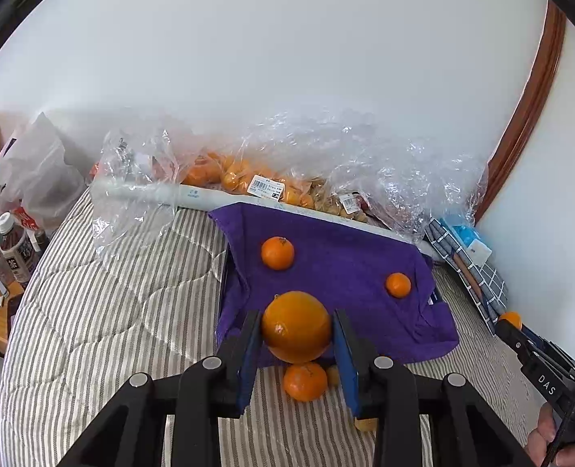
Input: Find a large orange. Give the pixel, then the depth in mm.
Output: (295, 326), 100 millimetres
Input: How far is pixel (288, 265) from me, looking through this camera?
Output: approx. 310 millimetres
